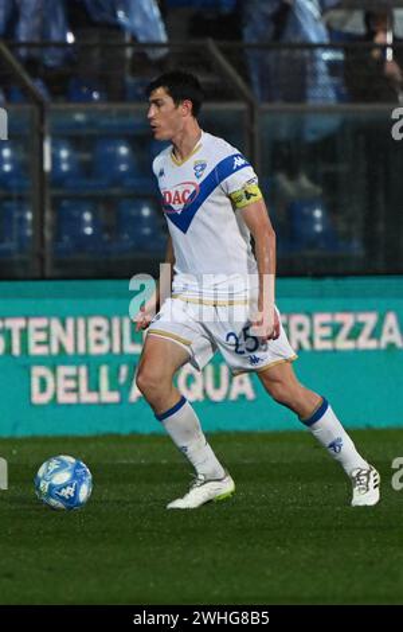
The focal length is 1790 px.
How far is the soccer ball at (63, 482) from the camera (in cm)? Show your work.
Edge pixels: (34, 482), (92, 482)
True size ≈ 31.6 cm
Apparent size = 92 - 34 = 58 px
Distance from the camera = focal length · true size / apparent size = 1790 · 31.6 / 58 = 975.2 cm
